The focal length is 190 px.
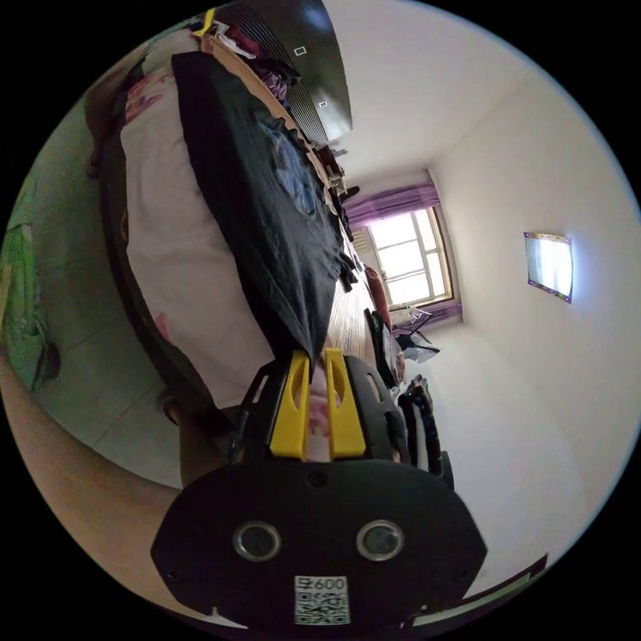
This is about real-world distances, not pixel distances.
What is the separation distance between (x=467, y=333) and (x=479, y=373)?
154.6 centimetres

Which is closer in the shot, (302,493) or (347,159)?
(302,493)

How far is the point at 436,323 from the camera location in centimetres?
484.6

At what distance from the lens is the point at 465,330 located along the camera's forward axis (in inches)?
167.88

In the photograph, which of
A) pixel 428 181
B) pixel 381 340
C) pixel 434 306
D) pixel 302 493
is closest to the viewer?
pixel 302 493

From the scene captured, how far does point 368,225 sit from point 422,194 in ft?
5.373

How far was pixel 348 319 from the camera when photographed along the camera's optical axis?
494 mm

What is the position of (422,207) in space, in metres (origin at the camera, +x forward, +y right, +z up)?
(3.702, 2.597, 2.959)

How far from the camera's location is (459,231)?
3.309 m

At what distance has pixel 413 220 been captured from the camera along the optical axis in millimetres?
4053

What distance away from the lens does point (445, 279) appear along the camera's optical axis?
14.687ft

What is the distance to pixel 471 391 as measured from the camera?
2.758 meters

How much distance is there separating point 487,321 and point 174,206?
205.82 inches

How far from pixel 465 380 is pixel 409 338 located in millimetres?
1538

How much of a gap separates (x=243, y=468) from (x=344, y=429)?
1.53 inches

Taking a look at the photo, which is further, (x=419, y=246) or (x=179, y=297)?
(x=419, y=246)

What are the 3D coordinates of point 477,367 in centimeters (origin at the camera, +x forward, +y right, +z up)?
(311.9, 337.0, -83.6)

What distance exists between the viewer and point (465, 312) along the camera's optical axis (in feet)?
14.300

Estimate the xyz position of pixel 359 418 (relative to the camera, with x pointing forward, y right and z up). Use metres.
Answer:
(0.070, 0.017, -0.036)

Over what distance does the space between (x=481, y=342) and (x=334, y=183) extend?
4682 mm

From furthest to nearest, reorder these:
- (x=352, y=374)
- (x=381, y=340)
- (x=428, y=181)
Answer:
(x=428, y=181)
(x=381, y=340)
(x=352, y=374)

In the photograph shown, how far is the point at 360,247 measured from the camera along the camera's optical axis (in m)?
4.562

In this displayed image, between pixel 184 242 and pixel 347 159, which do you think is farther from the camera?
pixel 347 159
